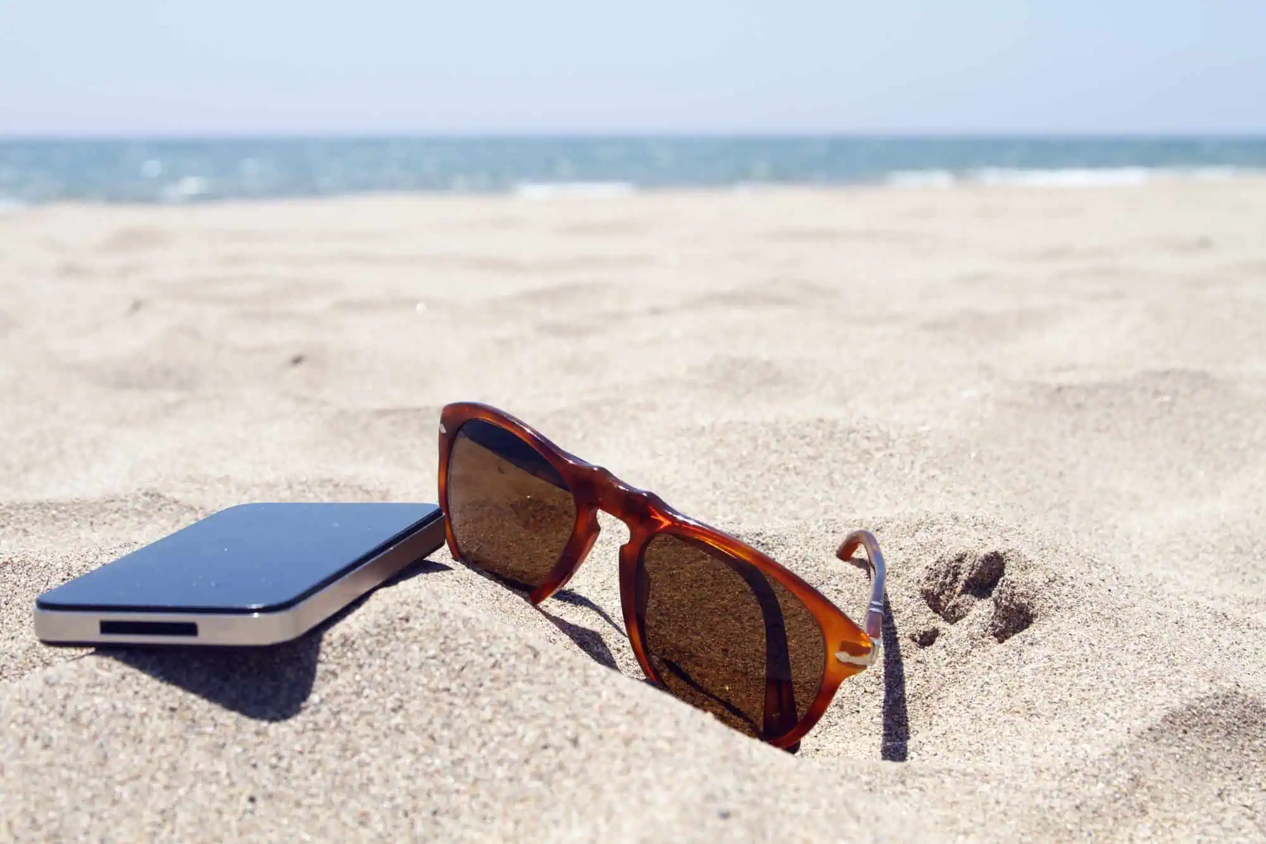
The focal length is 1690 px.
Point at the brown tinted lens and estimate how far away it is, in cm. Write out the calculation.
Location: (728, 637)
Endpoints: (644, 551), (804, 711)
Size in pixels = sqrt((804 - 644)**2 + (711 - 551)**2) = 226 px
Physical size ~ 5.9 cm
Depth = focal length * physical size / size in pixels = 1690 * 5.9 / 226 = 44.1 cm
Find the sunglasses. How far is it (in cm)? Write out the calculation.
Location: (663, 577)
Endpoints: (439, 451), (842, 679)
Size in pixels = sqrt((842 - 439)**2 + (679 - 451)**2) = 463 px
Physical size ~ 12.3 cm
Depth = focal length * physical size / size in pixels = 1690 * 12.3 / 463 = 44.9 cm
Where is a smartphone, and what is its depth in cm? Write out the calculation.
Location: (240, 575)
Endpoints: (35, 625), (442, 526)
Size in pixels = sqrt((442 - 35)**2 + (625 - 526)**2) = 419 px
Physical size ~ 9.9 cm
Depth = focal length * physical size / size in pixels = 1690 * 9.9 / 419 = 39.9 cm
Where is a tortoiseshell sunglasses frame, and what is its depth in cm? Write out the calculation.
Location: (675, 523)
Endpoints: (439, 436), (876, 656)
Size in pixels = sqrt((876 - 439)**2 + (656 - 436)**2) = 489 px
Physical size ~ 13.1 cm
Depth = focal length * physical size / size in pixels = 1690 * 13.1 / 489 = 45.3 cm
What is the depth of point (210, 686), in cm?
38.8
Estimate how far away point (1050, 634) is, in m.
0.47
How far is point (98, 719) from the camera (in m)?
0.38
